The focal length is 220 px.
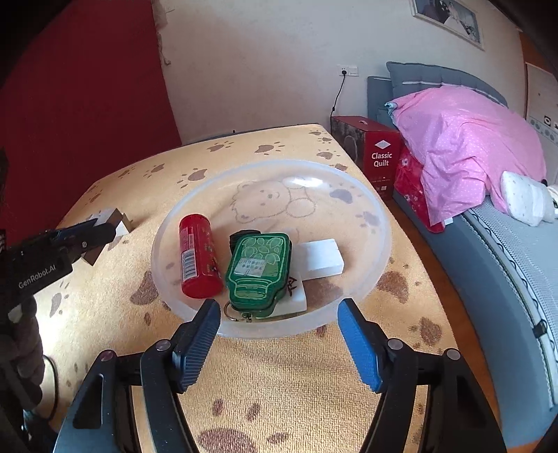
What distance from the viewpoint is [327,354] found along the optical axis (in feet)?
0.44

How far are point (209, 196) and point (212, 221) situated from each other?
3.7 centimetres

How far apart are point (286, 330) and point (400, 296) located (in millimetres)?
104

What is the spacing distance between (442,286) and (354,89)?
152.0cm

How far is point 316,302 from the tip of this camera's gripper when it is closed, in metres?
0.04

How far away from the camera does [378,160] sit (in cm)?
116.9

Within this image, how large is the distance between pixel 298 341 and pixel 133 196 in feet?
1.31

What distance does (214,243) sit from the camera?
0.736ft

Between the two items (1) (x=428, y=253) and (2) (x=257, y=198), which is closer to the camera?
(2) (x=257, y=198)

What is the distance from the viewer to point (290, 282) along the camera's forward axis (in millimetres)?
156

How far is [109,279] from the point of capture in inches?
8.01

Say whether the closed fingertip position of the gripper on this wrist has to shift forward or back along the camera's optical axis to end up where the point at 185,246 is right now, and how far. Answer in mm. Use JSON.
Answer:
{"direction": "forward", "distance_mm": 53}

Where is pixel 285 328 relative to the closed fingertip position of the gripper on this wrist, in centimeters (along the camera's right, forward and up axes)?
(0.2, -1.1, -1.1)

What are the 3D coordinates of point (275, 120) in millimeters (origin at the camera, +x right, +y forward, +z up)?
(-35, 1466, 971)

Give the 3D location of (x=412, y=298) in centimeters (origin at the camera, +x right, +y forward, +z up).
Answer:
(11.0, 15.2, -4.4)

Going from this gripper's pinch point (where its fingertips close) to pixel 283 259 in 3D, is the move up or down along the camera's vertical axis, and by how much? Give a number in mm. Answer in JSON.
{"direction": "up", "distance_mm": 27}

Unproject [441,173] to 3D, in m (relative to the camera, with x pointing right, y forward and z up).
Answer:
(0.803, 0.804, 0.363)

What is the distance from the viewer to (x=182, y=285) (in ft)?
0.52

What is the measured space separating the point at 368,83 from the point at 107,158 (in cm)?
178.2

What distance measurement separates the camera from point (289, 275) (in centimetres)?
15.0

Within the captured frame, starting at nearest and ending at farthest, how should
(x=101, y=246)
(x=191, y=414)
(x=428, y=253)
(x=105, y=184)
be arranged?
(x=191, y=414)
(x=101, y=246)
(x=105, y=184)
(x=428, y=253)

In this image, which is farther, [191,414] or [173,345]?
[191,414]

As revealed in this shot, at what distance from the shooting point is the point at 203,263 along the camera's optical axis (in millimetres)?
170

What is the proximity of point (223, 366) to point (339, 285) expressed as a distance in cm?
11.2

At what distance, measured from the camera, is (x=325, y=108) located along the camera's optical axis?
1.40 m

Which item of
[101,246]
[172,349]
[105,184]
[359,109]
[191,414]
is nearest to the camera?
[172,349]

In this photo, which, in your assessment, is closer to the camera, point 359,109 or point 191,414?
point 191,414
